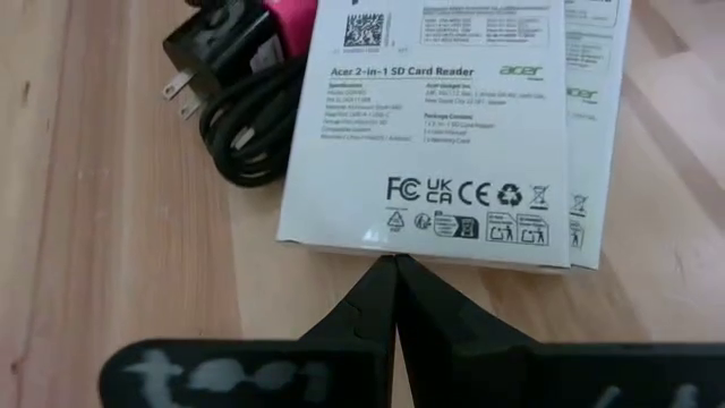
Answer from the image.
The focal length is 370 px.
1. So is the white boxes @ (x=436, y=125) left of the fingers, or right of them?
right
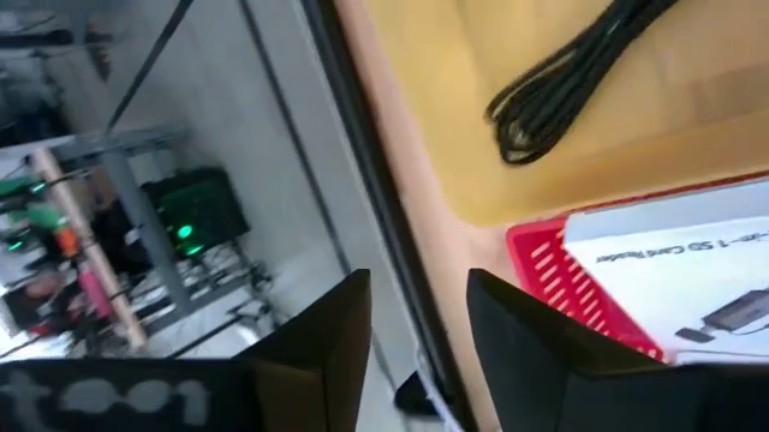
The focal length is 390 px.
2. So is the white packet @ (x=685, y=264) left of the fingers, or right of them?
right
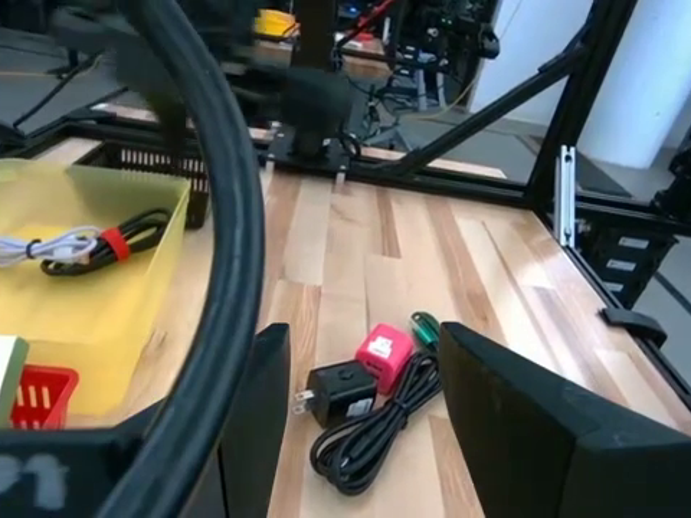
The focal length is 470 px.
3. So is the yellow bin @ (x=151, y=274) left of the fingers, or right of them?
left
